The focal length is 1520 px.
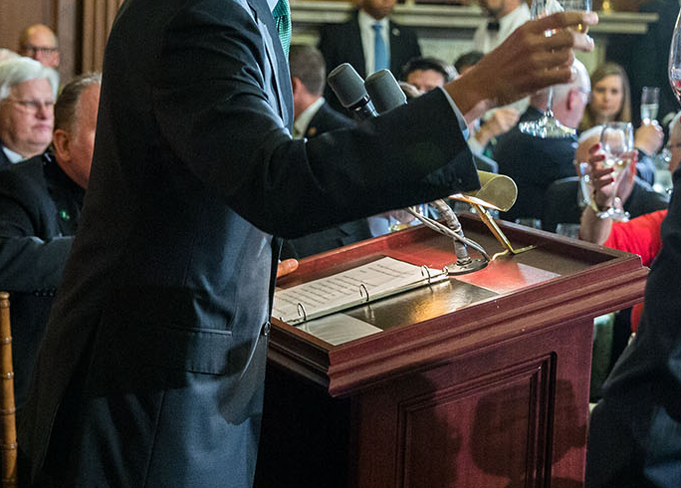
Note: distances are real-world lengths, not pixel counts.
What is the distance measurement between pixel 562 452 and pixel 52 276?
165cm

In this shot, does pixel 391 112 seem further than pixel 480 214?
No

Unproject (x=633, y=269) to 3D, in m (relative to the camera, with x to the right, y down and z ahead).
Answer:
(0.46, 0.04, 2.38)

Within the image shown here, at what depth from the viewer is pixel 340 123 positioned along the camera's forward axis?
244 inches

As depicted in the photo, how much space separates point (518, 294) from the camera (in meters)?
2.30

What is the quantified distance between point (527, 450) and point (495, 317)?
0.27 m

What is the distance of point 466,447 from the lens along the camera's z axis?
2.38m

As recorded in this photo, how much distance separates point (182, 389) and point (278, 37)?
1.66ft

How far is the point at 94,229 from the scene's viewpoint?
2147mm

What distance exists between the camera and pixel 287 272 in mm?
2708

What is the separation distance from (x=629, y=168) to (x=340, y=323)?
7.25 ft

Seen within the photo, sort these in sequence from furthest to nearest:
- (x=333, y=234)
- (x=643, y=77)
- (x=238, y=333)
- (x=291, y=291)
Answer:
(x=643, y=77), (x=333, y=234), (x=291, y=291), (x=238, y=333)

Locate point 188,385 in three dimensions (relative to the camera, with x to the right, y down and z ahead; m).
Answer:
(-0.21, 0.19, 2.10)

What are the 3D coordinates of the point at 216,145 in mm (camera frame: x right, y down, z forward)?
(-147, -117, 1832)

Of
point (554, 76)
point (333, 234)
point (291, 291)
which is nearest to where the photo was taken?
point (554, 76)

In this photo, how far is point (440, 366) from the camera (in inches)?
91.7

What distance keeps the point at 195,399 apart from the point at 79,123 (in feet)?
6.04

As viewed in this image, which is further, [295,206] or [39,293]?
[39,293]

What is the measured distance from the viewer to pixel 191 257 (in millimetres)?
2050

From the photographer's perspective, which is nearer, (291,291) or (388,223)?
(291,291)

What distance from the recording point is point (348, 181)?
5.67 ft

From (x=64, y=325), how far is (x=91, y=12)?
6.91 m

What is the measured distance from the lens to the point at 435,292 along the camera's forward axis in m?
2.42
